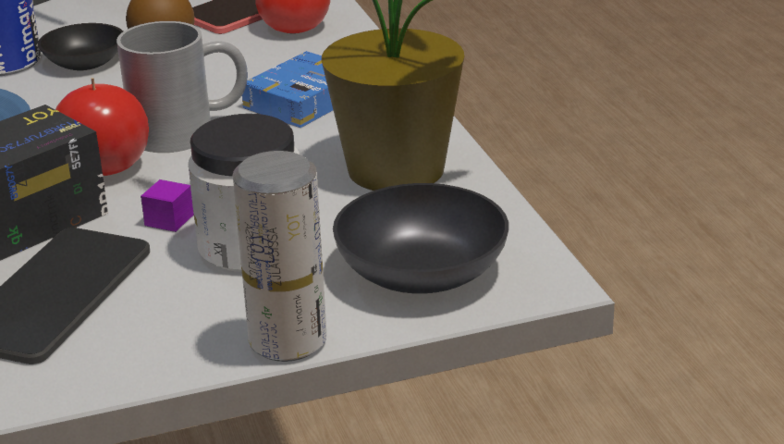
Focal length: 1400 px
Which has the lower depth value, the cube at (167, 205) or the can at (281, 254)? can
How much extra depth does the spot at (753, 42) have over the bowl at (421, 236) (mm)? 2086
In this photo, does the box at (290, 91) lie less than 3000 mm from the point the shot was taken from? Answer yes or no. yes
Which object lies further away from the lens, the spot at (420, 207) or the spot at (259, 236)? spot at (420, 207)
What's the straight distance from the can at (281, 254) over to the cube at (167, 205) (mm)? 215
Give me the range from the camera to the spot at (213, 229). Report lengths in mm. 1011
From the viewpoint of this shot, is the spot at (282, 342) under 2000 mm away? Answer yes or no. yes
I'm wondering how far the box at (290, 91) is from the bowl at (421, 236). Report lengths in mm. 250
